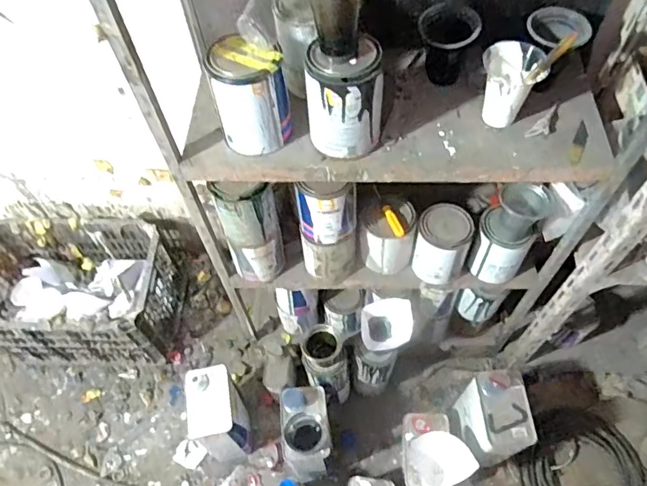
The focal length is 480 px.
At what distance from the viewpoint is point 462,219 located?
94.8cm

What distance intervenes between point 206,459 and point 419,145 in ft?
3.335

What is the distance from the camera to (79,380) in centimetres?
143.7

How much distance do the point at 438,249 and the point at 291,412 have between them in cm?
50.8

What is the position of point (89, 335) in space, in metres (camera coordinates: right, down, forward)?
(-0.617, 0.250, 1.273)

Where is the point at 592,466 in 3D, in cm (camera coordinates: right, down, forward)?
(73.3, 61.0, 121.7)

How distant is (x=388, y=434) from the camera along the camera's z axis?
1301mm

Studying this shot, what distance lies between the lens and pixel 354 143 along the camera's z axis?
739 millimetres

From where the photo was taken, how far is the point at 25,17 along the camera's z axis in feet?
3.325

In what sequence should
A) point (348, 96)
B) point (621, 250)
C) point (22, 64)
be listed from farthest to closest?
point (22, 64) > point (621, 250) > point (348, 96)

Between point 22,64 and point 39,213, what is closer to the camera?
point 22,64

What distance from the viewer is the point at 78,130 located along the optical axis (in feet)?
4.136

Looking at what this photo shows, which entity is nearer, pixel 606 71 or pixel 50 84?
pixel 606 71

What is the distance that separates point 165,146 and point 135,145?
1.979 feet

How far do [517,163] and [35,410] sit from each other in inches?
56.94

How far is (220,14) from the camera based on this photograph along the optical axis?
88.2 centimetres

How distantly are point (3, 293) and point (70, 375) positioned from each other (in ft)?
1.014

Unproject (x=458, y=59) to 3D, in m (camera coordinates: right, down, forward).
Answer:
(0.226, -0.296, 0.841)

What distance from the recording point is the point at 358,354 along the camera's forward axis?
3.908ft

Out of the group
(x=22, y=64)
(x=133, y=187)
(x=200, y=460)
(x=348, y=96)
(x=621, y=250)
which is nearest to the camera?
(x=348, y=96)

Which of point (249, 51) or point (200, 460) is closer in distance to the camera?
point (249, 51)

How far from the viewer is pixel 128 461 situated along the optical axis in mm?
1289

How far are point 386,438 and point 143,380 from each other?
742 millimetres
